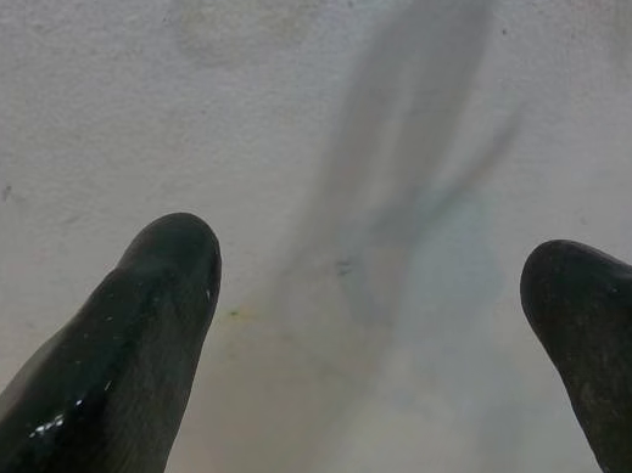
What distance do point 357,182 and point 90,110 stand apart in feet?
0.458

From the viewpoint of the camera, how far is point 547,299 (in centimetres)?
9.3

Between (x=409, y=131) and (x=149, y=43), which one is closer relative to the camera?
(x=149, y=43)

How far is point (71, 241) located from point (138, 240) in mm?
201

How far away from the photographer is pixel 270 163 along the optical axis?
264mm

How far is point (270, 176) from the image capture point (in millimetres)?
269

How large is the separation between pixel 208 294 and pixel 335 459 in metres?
0.403

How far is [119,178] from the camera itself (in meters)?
0.251

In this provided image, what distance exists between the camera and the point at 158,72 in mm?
225

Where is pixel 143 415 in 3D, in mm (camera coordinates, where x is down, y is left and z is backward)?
(24, 23, -69)

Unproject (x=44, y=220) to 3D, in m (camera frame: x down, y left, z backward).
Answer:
(-0.008, 0.136, -0.256)

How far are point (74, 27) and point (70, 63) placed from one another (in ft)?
0.052

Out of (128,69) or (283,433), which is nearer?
(128,69)

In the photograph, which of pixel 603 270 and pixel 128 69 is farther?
pixel 128 69

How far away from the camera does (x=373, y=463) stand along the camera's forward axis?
46.8 centimetres

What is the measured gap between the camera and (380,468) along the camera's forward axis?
1.560ft

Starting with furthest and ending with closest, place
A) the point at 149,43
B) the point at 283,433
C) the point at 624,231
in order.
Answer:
the point at 283,433
the point at 624,231
the point at 149,43

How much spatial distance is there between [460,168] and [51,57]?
215 millimetres

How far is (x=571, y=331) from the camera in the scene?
0.273 feet

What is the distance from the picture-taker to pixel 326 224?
29.6cm

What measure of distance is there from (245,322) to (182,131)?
138 millimetres

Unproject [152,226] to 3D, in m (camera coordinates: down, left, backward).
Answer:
(-0.002, 0.030, -0.094)

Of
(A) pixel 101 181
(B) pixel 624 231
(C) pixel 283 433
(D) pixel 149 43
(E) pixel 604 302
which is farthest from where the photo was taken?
(C) pixel 283 433
